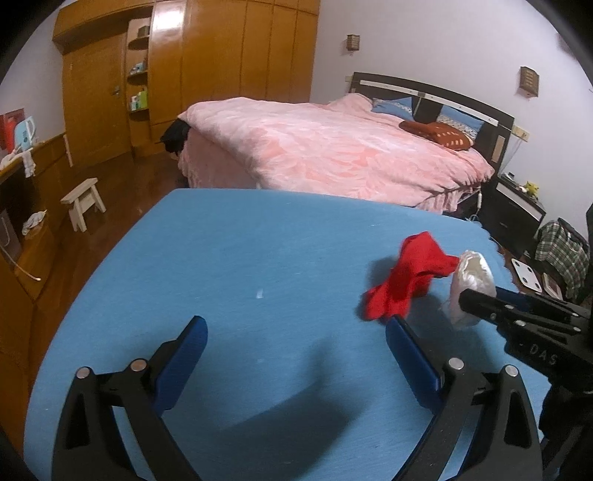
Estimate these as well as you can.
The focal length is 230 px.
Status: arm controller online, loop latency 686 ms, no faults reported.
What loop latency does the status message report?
686 ms
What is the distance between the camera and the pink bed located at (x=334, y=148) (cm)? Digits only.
51.5
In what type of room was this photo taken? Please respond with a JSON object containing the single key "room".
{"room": "bedroom"}
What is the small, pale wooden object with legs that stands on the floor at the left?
A stool
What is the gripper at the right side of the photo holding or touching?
A crumpled, shiny whitish item
